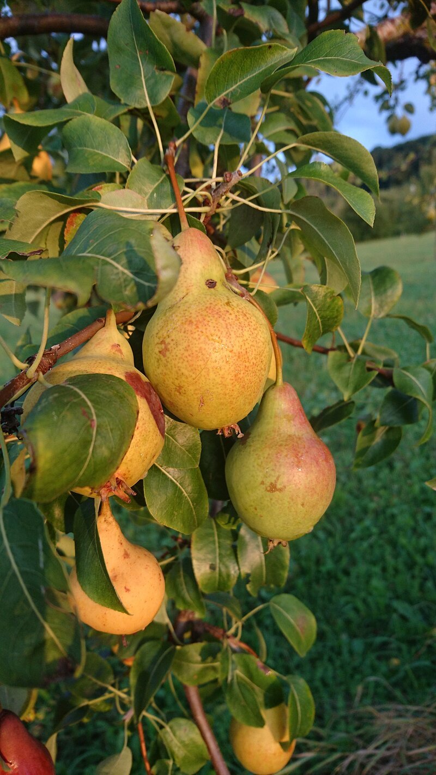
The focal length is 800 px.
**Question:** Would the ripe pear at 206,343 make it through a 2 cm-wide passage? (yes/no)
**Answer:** No

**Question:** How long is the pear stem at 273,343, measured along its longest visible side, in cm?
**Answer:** 5.0 cm

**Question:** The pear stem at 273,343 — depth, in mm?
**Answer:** 397 mm

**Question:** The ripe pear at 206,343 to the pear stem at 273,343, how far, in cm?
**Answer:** 8.0 cm

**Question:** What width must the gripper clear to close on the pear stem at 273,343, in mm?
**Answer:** 3 mm

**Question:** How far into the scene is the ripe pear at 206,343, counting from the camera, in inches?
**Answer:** 12.7 in

